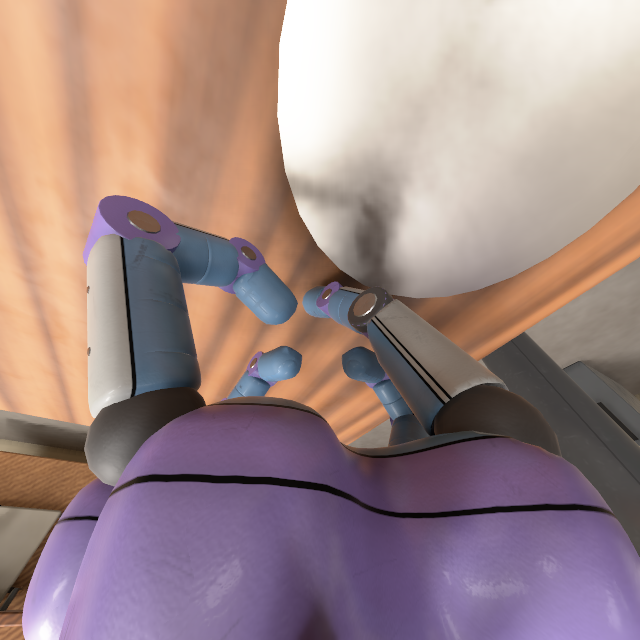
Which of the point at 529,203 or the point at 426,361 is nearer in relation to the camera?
the point at 426,361

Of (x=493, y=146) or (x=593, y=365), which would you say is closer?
(x=493, y=146)

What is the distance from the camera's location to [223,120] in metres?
0.11

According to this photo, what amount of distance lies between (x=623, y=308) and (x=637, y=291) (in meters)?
0.11

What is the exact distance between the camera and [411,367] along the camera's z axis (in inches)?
2.61

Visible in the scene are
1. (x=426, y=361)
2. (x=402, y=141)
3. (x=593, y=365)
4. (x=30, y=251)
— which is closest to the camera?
(x=426, y=361)

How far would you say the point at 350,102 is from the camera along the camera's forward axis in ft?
0.26

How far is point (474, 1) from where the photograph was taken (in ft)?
0.21

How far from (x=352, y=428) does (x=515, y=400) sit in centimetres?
30.5

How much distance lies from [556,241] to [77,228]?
274mm

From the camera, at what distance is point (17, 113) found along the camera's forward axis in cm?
10.8

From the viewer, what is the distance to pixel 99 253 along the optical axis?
0.198 ft

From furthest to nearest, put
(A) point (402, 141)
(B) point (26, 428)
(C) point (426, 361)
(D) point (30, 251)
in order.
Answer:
(B) point (26, 428) → (D) point (30, 251) → (A) point (402, 141) → (C) point (426, 361)

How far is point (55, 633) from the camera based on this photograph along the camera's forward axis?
1.66 inches

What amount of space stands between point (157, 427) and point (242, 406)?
0.087ft

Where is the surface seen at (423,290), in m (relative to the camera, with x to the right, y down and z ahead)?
(0.061, -0.018, 0.134)

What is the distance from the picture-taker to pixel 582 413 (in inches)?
19.98

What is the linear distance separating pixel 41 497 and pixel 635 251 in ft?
10.21

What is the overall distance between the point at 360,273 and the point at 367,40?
0.08 metres

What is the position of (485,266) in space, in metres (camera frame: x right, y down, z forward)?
(0.088, -0.029, 0.120)

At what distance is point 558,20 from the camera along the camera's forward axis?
0.07 meters

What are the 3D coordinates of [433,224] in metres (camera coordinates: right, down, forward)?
(0.053, -0.045, 0.105)

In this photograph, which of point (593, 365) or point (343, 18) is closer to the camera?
point (343, 18)
